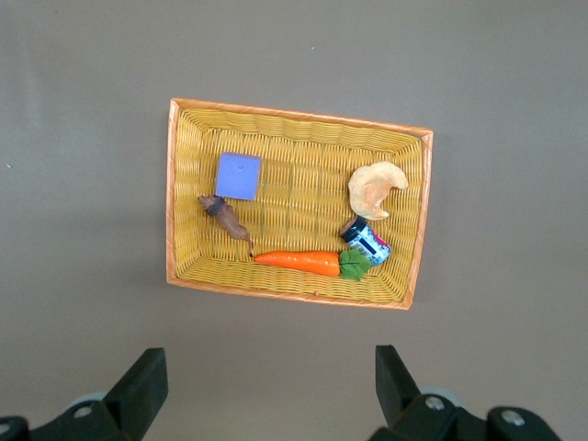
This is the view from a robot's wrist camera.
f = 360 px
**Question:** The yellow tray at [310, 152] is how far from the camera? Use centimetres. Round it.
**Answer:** 58 centimetres.

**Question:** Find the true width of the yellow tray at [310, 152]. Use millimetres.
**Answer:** 391 millimetres.

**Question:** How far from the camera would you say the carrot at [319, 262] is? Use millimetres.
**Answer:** 583 millimetres.

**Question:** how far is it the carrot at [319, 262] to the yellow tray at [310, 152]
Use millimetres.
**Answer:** 180 millimetres.

